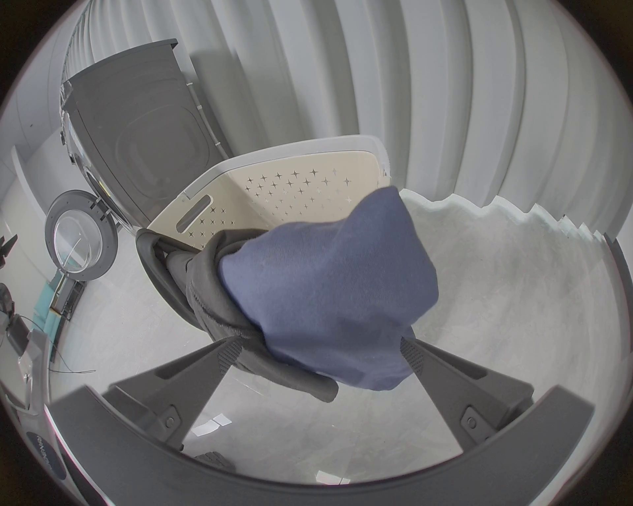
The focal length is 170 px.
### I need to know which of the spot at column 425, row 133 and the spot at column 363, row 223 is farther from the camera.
The spot at column 425, row 133, I'd say.

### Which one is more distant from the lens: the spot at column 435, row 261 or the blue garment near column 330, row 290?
The spot at column 435, row 261 is deeper.

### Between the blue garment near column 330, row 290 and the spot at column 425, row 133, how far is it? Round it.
It comes to 25 in.

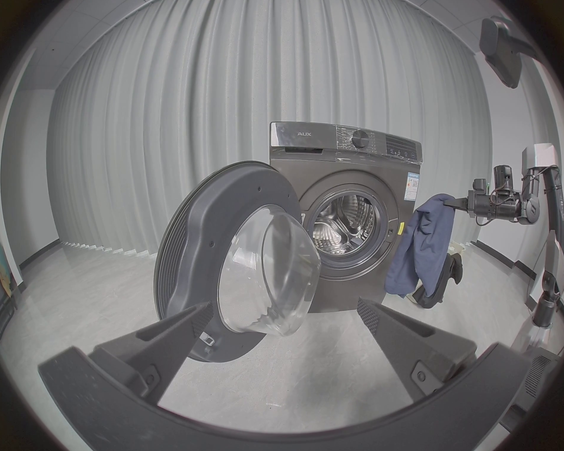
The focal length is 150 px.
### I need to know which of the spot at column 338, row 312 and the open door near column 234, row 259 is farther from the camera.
The spot at column 338, row 312, I'd say.

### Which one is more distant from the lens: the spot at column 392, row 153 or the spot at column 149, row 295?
The spot at column 149, row 295 is deeper.

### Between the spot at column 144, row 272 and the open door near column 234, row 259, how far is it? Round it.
It comes to 52 in.

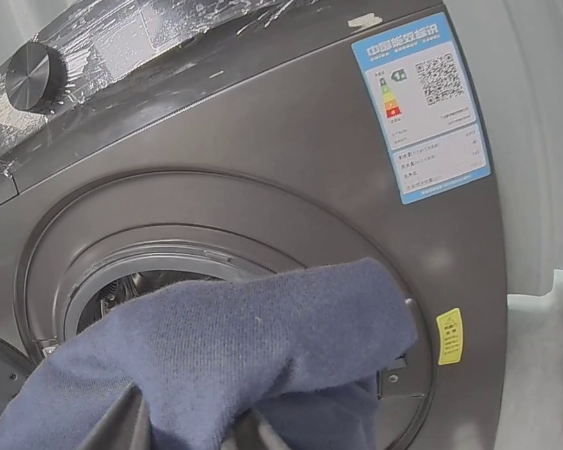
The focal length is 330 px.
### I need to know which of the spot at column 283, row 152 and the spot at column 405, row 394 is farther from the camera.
The spot at column 405, row 394, I'd say.

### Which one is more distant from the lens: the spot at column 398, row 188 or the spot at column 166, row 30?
The spot at column 398, row 188 is deeper.

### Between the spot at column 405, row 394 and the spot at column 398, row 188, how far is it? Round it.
It comes to 8 in.

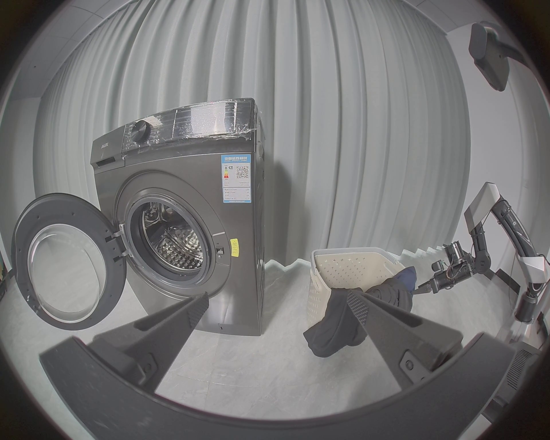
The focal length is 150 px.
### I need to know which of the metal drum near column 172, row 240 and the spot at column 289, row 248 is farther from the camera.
The spot at column 289, row 248, I'd say.

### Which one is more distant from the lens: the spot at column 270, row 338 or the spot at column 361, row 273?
The spot at column 361, row 273 is deeper.

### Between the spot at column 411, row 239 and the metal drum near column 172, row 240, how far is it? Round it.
It comes to 74 in.

